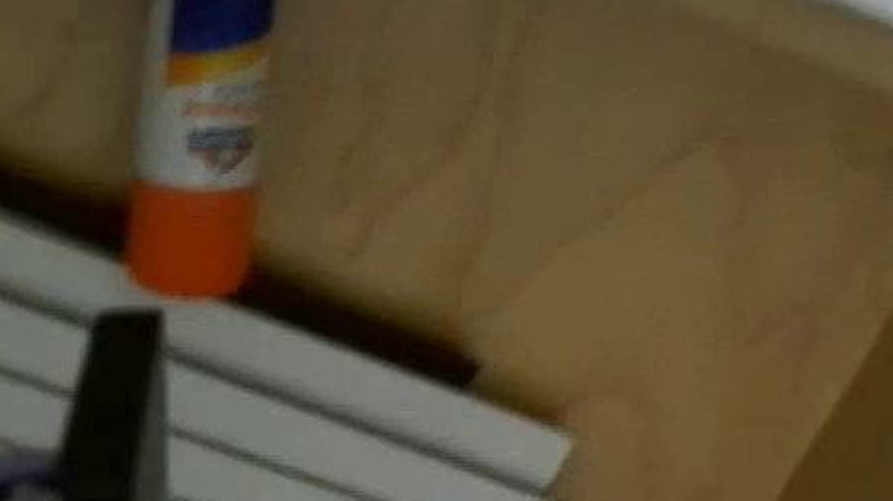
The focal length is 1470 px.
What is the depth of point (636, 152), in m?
0.342
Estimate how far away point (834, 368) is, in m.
0.367
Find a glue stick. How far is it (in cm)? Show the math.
Location: (212, 58)
Endpoints: (157, 53), (268, 63)
Size in the image = sqrt((268 - 157)**2 + (63 - 53)**2) = 111 px
Physical size ~ 2.3 cm
Depth = focal length * physical size / size in the image = 1470 * 2.3 / 111 = 30.5 cm
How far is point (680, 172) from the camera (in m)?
0.344
